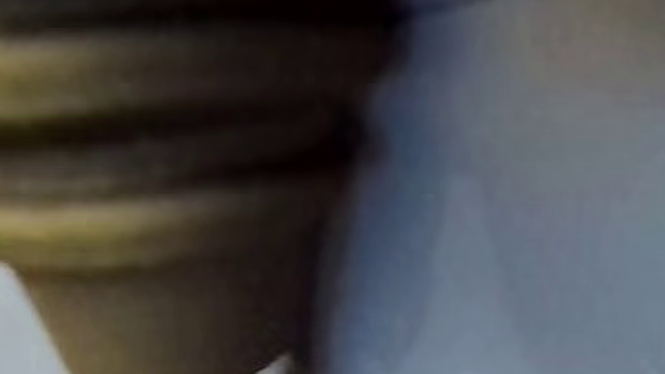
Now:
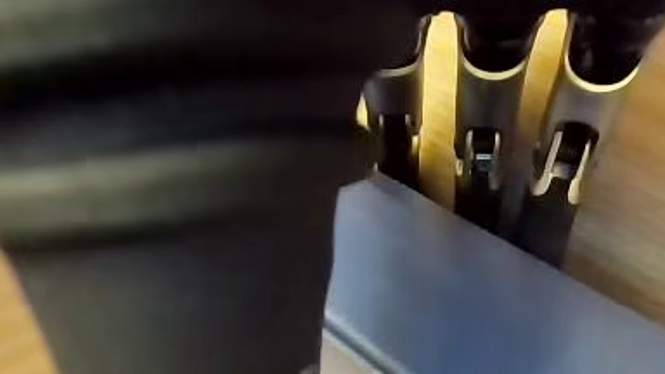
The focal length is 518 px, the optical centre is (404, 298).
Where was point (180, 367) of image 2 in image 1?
on the gripper
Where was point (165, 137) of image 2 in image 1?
on the gripper
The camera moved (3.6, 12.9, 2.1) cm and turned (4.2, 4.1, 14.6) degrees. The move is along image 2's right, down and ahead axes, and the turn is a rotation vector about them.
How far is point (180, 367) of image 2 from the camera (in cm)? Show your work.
In image 1: it moves with the camera, so can't triangulate
Depth ≈ 5.5 cm
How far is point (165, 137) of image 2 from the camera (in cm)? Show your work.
In image 1: it moves with the camera, so can't triangulate
Depth ≈ 4.8 cm
